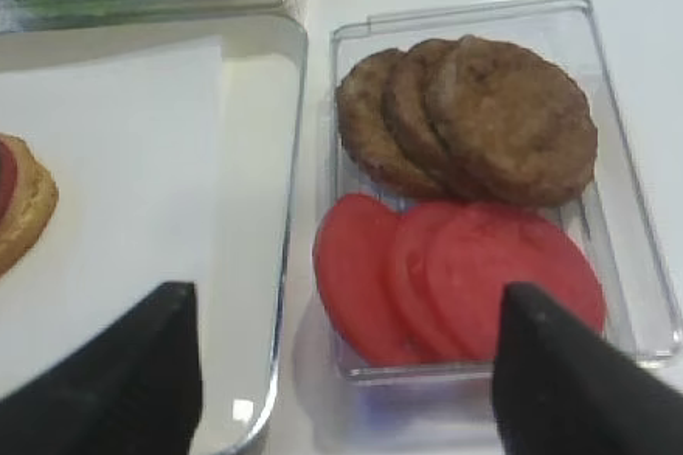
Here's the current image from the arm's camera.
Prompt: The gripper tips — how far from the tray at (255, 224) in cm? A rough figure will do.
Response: About 27 cm straight-line.

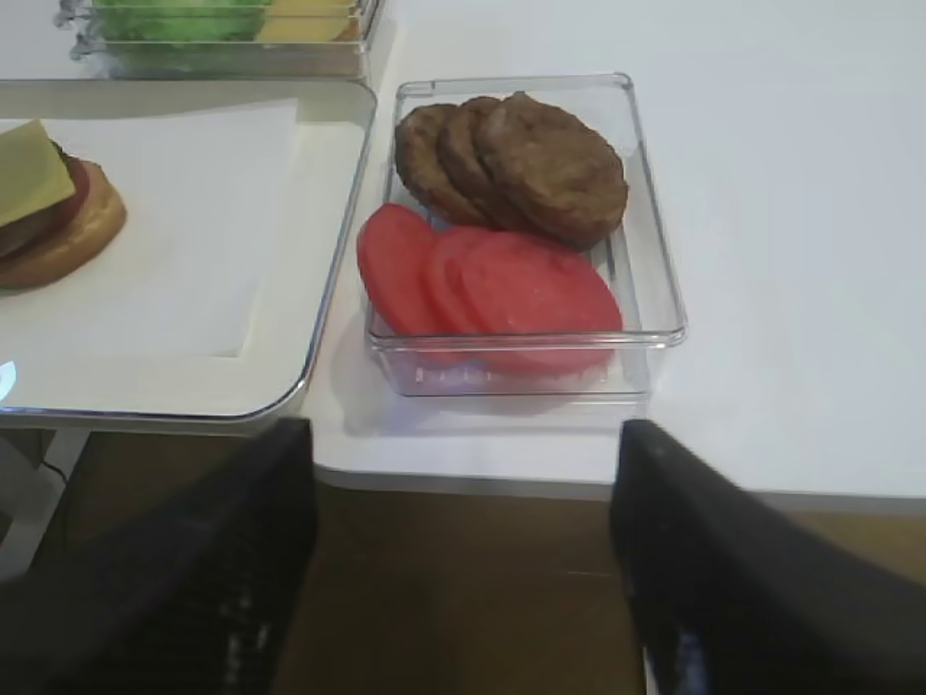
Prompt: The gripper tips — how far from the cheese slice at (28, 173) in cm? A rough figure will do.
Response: About 36 cm straight-line.

